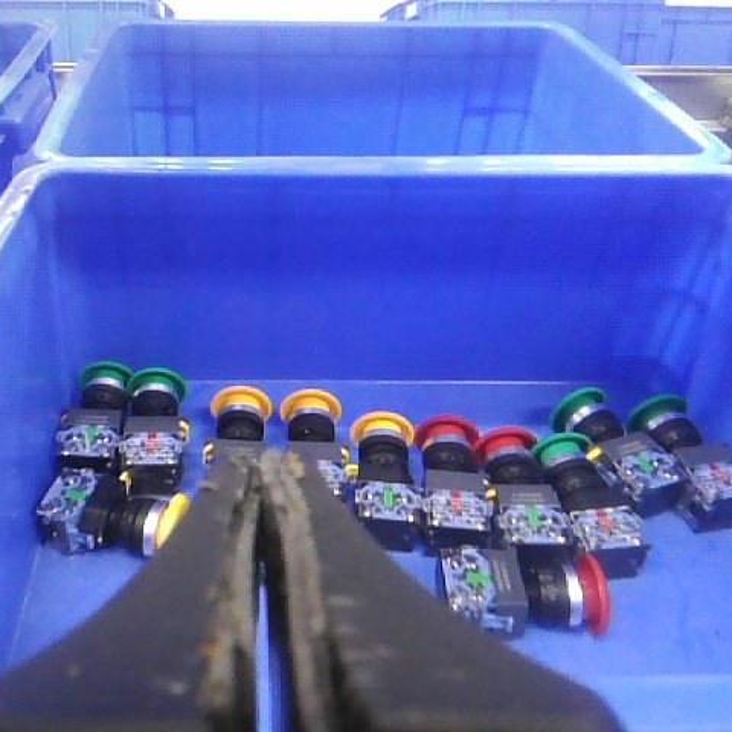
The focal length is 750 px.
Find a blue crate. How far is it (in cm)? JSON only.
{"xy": [173, 90], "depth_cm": 71.8}
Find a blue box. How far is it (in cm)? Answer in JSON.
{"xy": [478, 290], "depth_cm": 48.5}
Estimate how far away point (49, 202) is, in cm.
43.4
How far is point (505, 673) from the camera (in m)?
0.06
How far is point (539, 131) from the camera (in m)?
0.71
